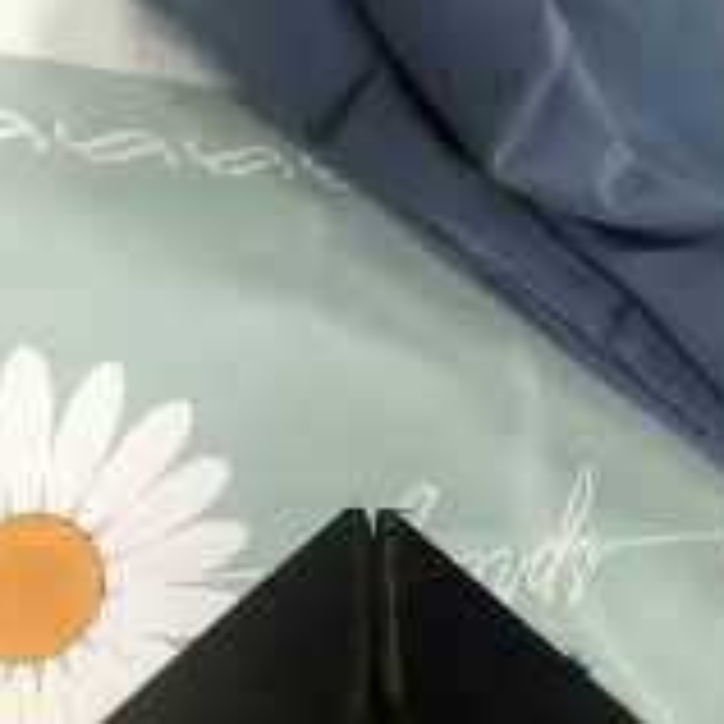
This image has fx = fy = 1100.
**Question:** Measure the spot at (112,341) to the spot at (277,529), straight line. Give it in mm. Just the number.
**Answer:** 72

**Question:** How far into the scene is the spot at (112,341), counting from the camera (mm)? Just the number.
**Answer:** 293

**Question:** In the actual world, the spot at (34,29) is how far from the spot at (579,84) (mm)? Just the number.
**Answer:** 162

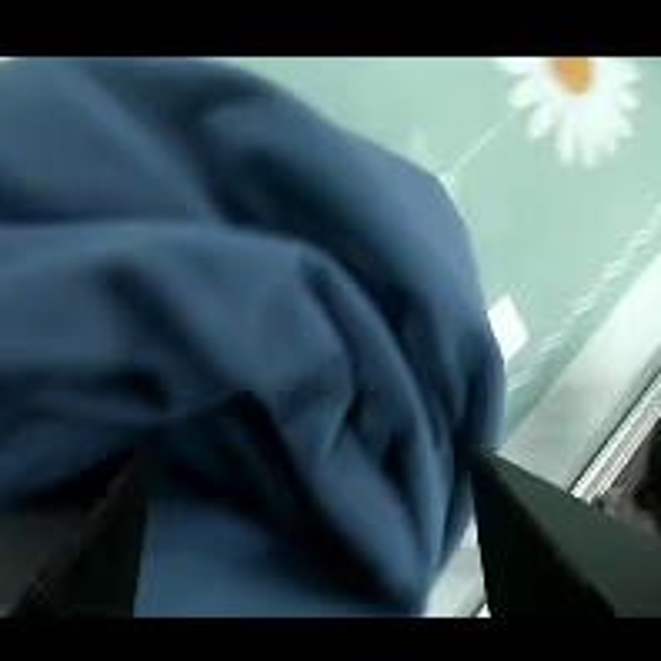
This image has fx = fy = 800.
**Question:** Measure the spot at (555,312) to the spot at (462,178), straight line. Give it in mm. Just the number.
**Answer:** 98

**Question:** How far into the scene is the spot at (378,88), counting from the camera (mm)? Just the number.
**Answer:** 377

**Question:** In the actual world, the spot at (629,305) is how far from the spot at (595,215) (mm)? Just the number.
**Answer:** 61

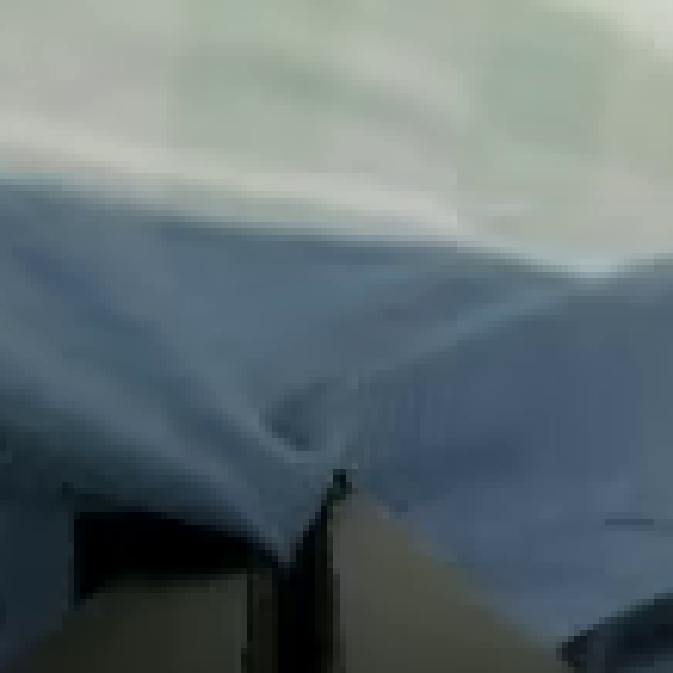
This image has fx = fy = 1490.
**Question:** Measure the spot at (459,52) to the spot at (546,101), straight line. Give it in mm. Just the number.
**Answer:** 28

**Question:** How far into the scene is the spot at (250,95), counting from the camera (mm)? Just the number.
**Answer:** 311

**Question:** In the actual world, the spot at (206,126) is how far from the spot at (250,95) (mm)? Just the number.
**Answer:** 12

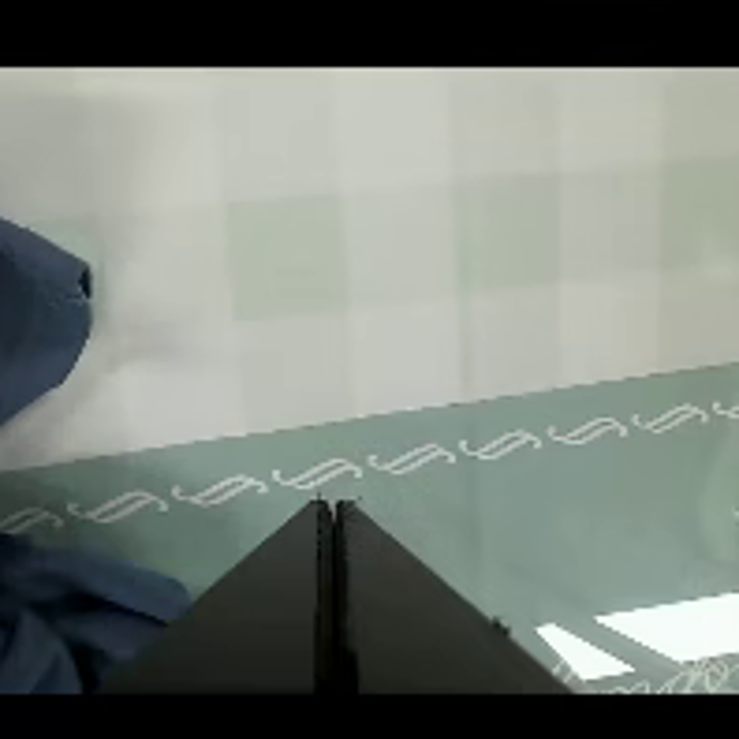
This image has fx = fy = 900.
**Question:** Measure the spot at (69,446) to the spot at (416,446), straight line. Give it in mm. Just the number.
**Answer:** 122

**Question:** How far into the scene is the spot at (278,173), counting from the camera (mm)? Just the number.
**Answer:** 296

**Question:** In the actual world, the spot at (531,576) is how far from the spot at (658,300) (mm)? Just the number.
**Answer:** 118

